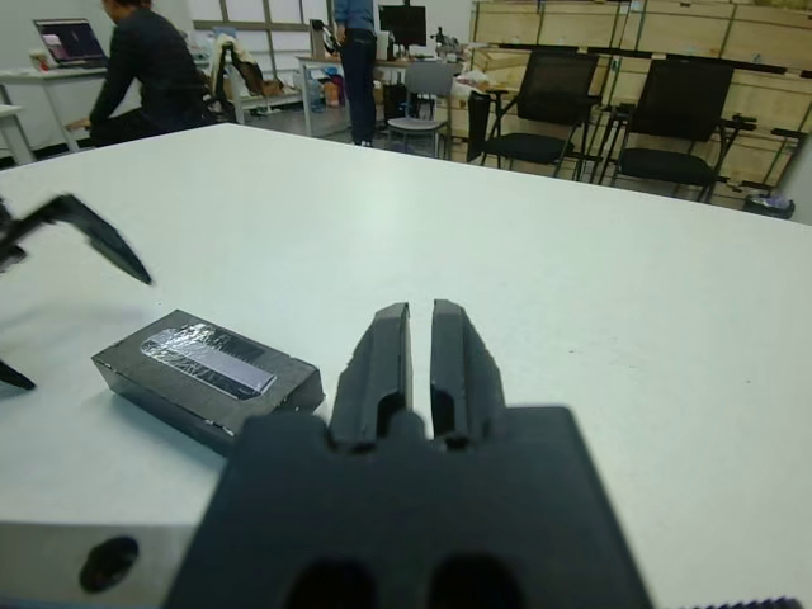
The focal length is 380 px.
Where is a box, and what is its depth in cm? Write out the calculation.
Position in the image: (201, 377)
Endpoints: (185, 433), (228, 330)
Span in pixels = √((228 - 185)² + (433 - 330)²) = 112 px
Physical span ≈ 6.3 cm
Depth = focal length × physical span / span in pixels = 380 × 6.3 / 112 = 21.4 cm
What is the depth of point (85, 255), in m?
0.349
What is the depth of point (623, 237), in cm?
41.4
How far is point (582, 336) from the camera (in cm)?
27.3
